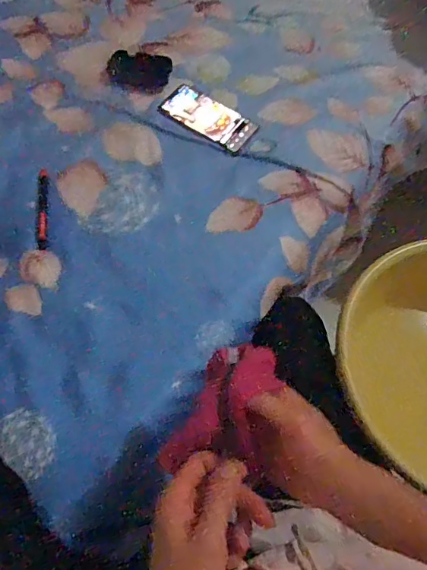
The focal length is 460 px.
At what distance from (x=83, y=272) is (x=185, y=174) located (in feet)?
0.735

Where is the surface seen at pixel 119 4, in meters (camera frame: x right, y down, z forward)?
(-0.180, -0.537, 0.876)

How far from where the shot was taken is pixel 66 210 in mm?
659

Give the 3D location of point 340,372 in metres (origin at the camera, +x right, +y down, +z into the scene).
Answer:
(0.166, 0.114, 0.605)

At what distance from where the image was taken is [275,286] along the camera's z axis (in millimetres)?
654

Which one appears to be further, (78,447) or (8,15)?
(8,15)

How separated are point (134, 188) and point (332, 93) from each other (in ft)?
1.287

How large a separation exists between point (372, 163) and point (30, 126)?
56.0 centimetres

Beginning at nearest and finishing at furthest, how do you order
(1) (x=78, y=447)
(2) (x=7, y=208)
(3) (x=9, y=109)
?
1. (1) (x=78, y=447)
2. (2) (x=7, y=208)
3. (3) (x=9, y=109)

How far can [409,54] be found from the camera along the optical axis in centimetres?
83.8

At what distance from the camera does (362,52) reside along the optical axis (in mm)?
837

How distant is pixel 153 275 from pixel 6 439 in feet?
0.892

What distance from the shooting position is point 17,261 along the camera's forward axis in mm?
621

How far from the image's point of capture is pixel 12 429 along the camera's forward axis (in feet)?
1.718

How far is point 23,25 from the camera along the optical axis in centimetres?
85.4

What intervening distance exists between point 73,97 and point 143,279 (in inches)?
14.45

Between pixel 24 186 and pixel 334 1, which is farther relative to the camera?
pixel 334 1

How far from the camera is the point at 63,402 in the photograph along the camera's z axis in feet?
1.794

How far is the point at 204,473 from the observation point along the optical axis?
1.229 feet

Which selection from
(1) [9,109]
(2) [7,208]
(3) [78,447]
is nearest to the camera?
(3) [78,447]

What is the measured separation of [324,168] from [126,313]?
0.387 metres

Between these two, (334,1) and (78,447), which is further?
(334,1)

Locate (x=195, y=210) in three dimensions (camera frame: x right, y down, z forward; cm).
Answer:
(-2.7, -11.1, 68.5)
